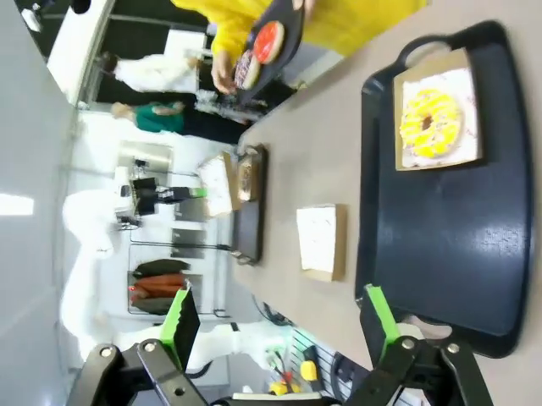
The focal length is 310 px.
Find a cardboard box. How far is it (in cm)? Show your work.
Pixel: (320, 223)
Edges: (321, 205), (321, 280)
Size in the image = 280 − 205 = 75 px
Physical size ≈ 15.0 cm
Depth = focal length × physical size ÷ size in the image = 310 × 15.0 ÷ 75 = 62.0 cm
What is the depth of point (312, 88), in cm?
72.1
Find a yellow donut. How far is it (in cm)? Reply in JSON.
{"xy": [429, 128], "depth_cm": 34.0}
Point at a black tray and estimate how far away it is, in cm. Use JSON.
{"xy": [446, 234], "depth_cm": 34.9}
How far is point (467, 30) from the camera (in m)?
0.288
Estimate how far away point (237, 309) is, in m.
3.834
